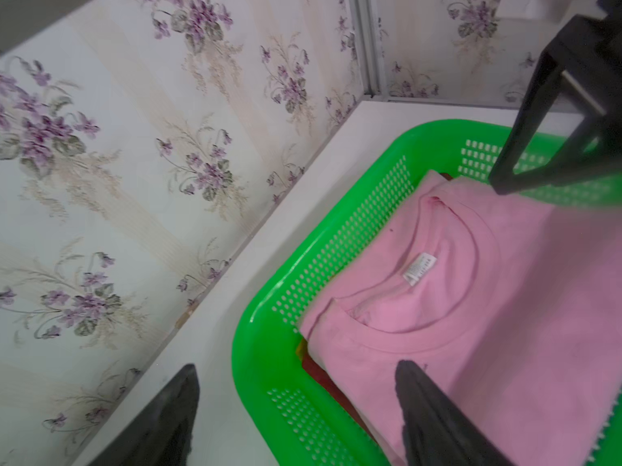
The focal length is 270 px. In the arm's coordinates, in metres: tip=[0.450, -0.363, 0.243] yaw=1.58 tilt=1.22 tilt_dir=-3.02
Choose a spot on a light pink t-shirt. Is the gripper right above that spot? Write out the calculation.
Light pink t-shirt: at (522, 323)
Where the gripper would land: (372, 436)
Offset right in the image ≈ 0.140 m
Offset up in the image ≈ 0.065 m
Image right, in the arm's axes = (cos(yaw), sin(yaw)) = (cos(1.58), sin(1.58)) = (-0.009, 1.000)
Image up, in the arm's axes = (-sin(yaw), cos(yaw)) = (-1.000, -0.009)
Move = offset right × image right + offset up × image up = 0.140 × (-0.009, 1.000) + 0.065 × (-1.000, -0.009) = (-0.066, 0.139) m
Target = tip + move = (0.450, -0.363) + (-0.066, 0.139) = (0.384, -0.224) m
Distance to move = √((-0.066)² + 0.139²) = 0.154 m
Lined up (within 0.02 m)? 0.154 ≥ 0.02, so no
